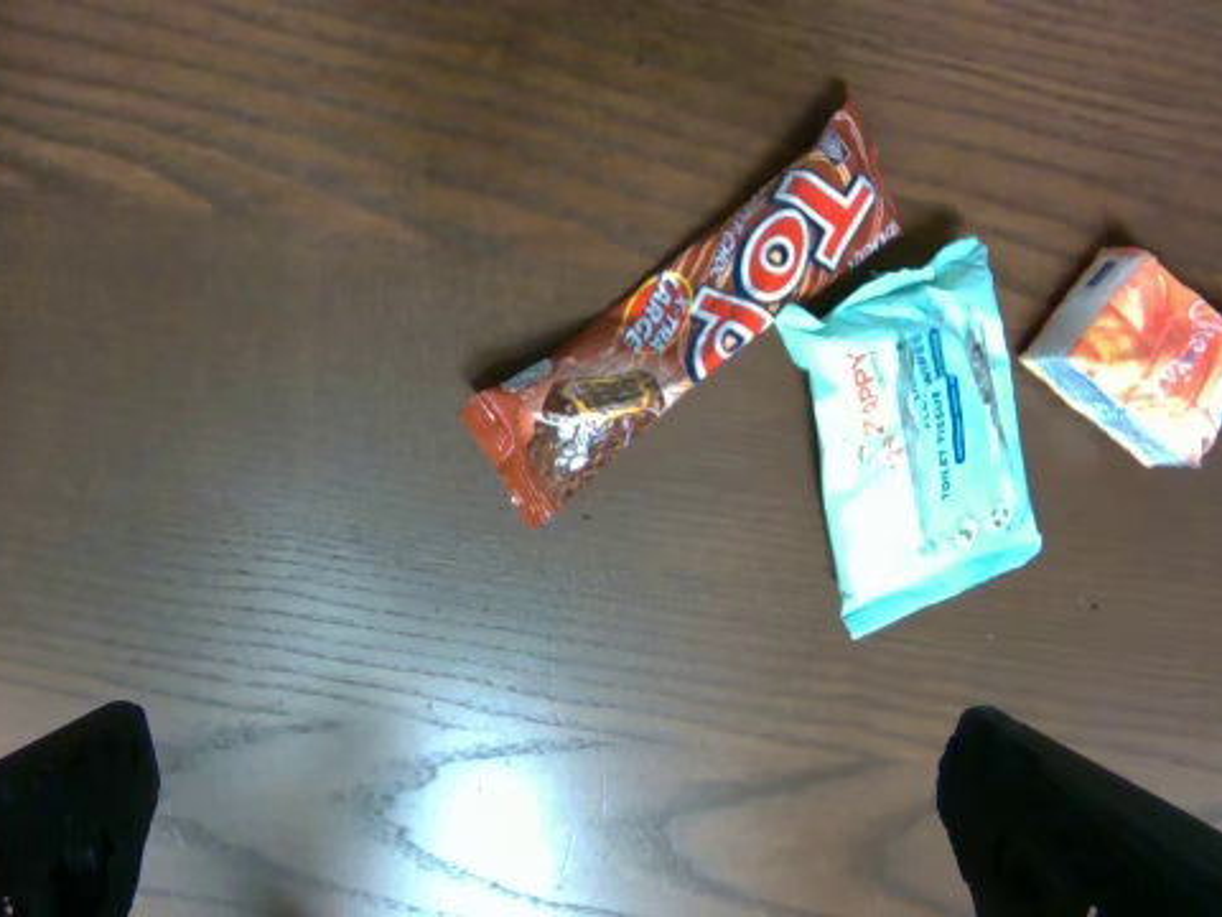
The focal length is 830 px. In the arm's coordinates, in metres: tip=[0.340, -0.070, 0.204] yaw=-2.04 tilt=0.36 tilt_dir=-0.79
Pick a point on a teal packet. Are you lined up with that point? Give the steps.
Teal packet: at (902, 357)
Where the gripper would land: (472, 485)
Offset right in the picture ≈ 0.143 m
Offset up in the picture ≈ 0.048 m
Picture right, in the arm's axes = (cos(yaw), sin(yaw)) = (cos(-2.04), sin(-2.04)) = (-0.452, -0.892)
Picture up, in the arm's axes = (-sin(yaw), cos(yaw)) = (0.892, -0.452)
Move = offset right × picture right + offset up × picture up = 0.143 × (-0.452, -0.892) + 0.048 × (0.892, -0.452) = (-0.022, -0.149) m
New position = tip + move = (0.340, -0.070) + (-0.022, -0.149) = (0.318, -0.219) m
Length of the move = √((-0.022)² + (-0.149)²) = 0.151 m
Lined up (within 0.02 m)? 0.151 ≥ 0.02, so no
